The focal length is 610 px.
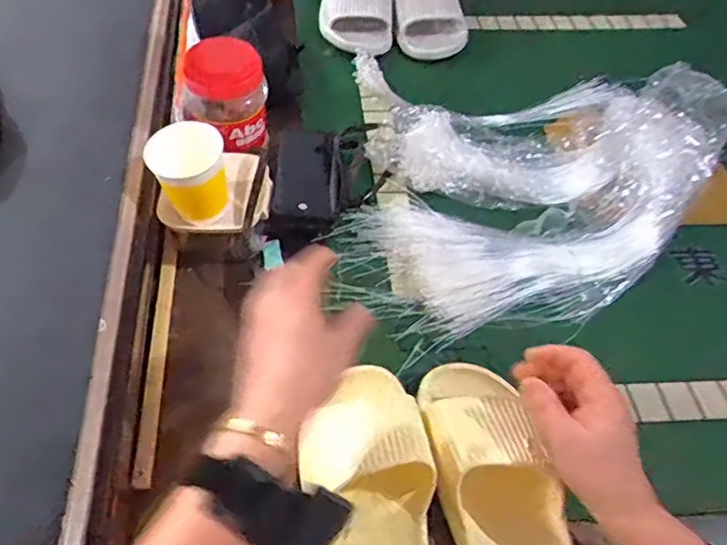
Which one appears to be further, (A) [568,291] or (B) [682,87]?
(B) [682,87]

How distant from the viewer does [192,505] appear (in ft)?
1.07

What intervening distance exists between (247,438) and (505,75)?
86.7 centimetres

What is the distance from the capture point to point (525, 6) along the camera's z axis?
1053 millimetres

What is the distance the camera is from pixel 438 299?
2.084 feet

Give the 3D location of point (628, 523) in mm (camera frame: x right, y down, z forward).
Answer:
(184, 175, 436)

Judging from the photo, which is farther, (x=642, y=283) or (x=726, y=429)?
(x=642, y=283)

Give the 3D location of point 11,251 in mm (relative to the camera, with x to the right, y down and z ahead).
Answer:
(-303, -18, 505)

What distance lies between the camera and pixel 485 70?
1023 millimetres

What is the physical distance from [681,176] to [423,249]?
0.31 metres

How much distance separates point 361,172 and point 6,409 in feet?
1.51

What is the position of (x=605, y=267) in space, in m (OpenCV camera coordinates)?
(0.263, -0.005, 0.680)

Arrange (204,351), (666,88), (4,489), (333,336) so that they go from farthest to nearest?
(666,88) → (204,351) → (4,489) → (333,336)

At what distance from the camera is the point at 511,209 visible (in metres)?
0.74

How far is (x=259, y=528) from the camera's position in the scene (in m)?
0.47

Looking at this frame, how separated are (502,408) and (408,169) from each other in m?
0.32

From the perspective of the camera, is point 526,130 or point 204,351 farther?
point 526,130

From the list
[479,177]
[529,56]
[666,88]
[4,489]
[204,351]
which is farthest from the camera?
[529,56]

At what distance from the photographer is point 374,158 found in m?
0.75

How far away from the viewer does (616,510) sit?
0.44m

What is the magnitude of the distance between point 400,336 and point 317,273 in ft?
0.67

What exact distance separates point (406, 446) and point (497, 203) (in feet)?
1.19

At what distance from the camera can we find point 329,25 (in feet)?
2.97
